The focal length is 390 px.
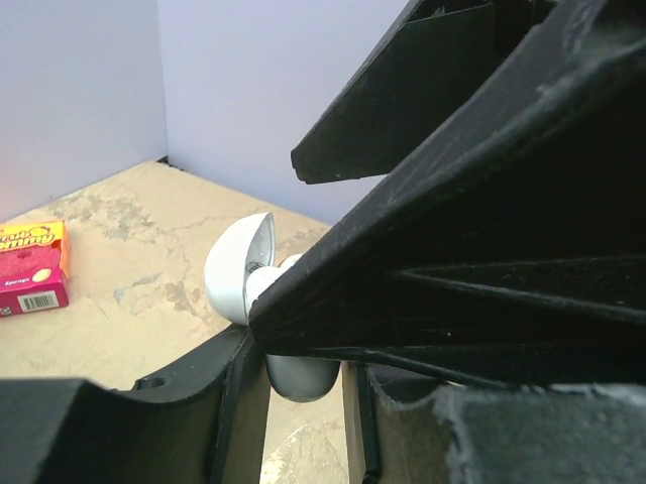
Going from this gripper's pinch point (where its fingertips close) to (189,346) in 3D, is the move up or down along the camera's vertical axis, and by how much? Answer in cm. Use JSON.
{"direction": "down", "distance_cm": 9.5}

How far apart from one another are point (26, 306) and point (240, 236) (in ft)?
1.565

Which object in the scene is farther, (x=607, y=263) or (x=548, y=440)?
(x=607, y=263)

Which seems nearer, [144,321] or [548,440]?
[548,440]

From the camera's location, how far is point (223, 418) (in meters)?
0.069

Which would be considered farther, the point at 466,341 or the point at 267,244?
the point at 267,244

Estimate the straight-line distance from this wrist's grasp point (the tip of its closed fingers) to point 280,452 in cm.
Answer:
29.6

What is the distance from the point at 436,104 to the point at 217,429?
112mm

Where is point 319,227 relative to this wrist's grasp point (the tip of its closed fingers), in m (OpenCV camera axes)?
(-0.010, -0.057, 0.569)

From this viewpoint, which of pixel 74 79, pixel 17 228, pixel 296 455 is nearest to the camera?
pixel 296 455

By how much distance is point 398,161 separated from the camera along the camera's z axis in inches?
5.53

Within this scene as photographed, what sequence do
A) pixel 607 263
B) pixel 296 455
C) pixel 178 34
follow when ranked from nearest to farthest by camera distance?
pixel 607 263, pixel 296 455, pixel 178 34

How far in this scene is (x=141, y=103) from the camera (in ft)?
2.465

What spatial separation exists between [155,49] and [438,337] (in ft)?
2.764

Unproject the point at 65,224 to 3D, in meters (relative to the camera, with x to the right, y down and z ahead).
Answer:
(-0.411, -0.032, 0.605)

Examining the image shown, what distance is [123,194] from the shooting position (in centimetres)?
70.0

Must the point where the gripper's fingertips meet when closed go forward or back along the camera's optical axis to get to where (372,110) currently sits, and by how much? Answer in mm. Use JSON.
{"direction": "back", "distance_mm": 18}

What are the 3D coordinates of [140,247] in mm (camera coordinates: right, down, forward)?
(-285, 4, 592)

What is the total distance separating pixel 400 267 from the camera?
0.212 ft

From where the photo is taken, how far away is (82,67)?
2.024ft

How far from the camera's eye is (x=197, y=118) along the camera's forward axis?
79.2cm

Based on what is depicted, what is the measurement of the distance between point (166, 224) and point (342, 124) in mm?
583

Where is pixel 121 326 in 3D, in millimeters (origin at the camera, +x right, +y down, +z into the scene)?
(-250, 97, 470)

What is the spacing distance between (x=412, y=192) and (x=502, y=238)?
15mm

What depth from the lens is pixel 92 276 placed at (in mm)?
526

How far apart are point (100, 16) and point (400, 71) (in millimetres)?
697

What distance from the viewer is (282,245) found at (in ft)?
2.146
